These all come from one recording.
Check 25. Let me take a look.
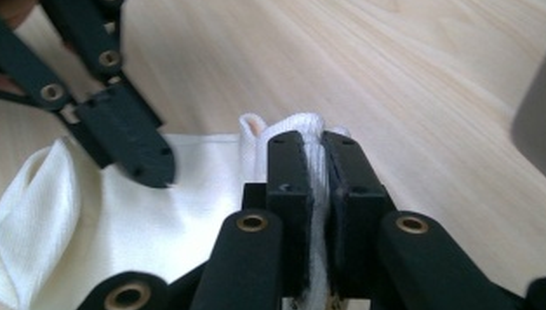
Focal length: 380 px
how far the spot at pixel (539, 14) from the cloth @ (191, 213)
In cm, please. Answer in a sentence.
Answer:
The estimated distance from the cloth @ (191, 213) to the spot at pixel (539, 14) is 19.3 cm.
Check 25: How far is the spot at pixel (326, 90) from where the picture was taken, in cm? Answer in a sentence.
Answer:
The spot at pixel (326, 90) is at a depth of 17.9 cm.
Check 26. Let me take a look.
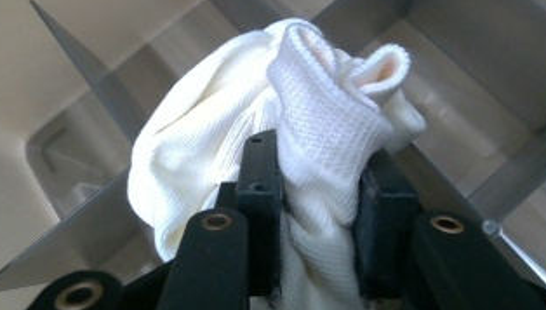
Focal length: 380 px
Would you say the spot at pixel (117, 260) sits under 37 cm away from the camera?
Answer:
yep
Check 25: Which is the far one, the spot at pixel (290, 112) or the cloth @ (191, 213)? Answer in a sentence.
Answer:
Of the spot at pixel (290, 112) and the cloth @ (191, 213), the more remote from the camera is the spot at pixel (290, 112).
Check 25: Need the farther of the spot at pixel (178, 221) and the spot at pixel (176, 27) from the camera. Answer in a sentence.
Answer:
As for the spot at pixel (178, 221) and the spot at pixel (176, 27), the farther away is the spot at pixel (176, 27).
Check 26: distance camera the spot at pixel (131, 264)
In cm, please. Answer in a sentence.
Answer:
Seen from the camera, the spot at pixel (131, 264) lies at a depth of 15.3 cm.
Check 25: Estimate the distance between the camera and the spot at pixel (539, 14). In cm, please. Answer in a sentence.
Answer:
The picture puts the spot at pixel (539, 14) at a depth of 18.5 cm.
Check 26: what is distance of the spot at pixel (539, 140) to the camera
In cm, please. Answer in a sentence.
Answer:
The distance from the camera to the spot at pixel (539, 140) is 14.1 cm.
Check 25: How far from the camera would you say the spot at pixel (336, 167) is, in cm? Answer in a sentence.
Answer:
Measured from the camera, the spot at pixel (336, 167) is 8.6 cm away.
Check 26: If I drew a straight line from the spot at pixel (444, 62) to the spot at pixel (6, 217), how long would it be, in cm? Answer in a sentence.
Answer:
The real-world distance between the spot at pixel (444, 62) and the spot at pixel (6, 217) is approximately 18.3 cm.
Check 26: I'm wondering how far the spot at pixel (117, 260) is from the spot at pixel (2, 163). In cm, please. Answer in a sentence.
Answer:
The spot at pixel (2, 163) and the spot at pixel (117, 260) sit about 6.3 cm from each other.
